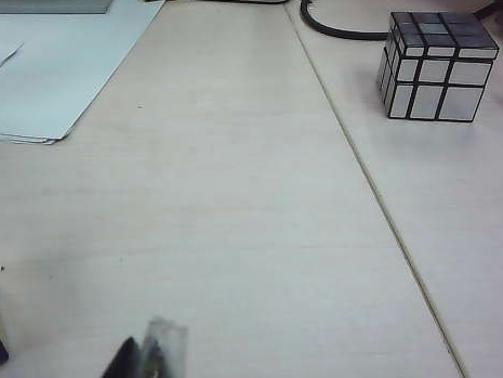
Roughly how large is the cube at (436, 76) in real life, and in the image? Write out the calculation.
Actual size: about 7.5 cm
Edges: (435, 119), (439, 13)
Size in pixels = sqrt((439 - 435)^2 + (119 - 13)^2) = 106 px
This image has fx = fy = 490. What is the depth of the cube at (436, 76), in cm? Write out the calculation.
Distance = focal length * actual size / size in pixels = 490 * 7.5 / 106 = 34.7 cm
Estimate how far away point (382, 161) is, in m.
0.31
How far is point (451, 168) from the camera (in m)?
0.31
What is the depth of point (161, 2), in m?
0.55
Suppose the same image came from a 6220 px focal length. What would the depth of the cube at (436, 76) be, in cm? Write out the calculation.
Distance = focal length * actual size / size in pixels = 6220 * 7.5 / 106 = 440.1 cm
